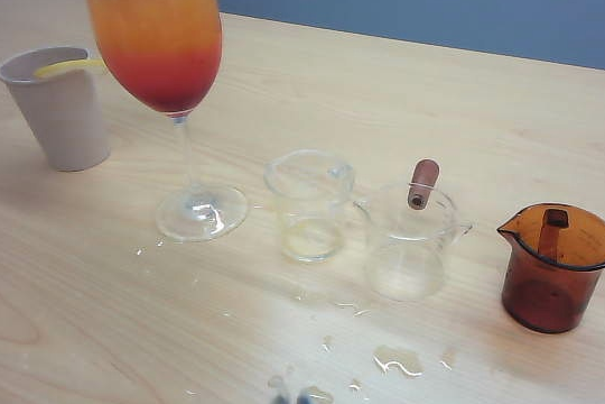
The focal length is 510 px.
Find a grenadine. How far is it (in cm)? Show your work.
Location: (548, 305)
Edge pixels: (511, 317), (583, 208)
Size in pixels = √((583 - 511)² + (317 - 208)²) = 131 px
Physical size ≈ 8.0 cm
Distance from the camera = focal length · physical size / size in pixels = 510 · 8.0 / 131 = 31.1 cm
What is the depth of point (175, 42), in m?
0.30
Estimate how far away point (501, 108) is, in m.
0.55
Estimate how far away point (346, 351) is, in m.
0.31
